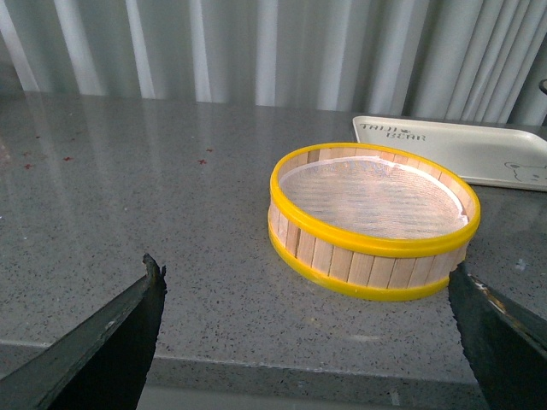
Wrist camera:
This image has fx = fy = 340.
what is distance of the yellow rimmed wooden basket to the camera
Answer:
11.7 inches.
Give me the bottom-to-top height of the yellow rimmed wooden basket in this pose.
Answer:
2.5 inches.
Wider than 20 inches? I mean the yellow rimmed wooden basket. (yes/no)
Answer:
No.
